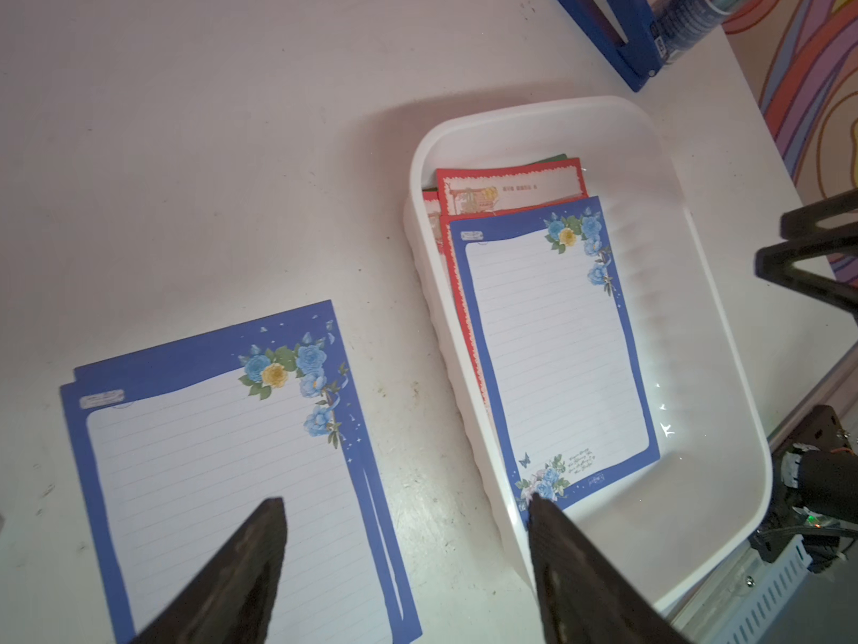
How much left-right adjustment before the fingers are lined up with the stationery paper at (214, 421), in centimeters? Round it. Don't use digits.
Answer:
left by thirteen centimetres
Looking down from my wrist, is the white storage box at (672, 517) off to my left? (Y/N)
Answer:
N
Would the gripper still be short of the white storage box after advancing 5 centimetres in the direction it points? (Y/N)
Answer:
Y
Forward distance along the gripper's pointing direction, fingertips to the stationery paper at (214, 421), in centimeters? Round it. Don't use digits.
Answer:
thirteen centimetres
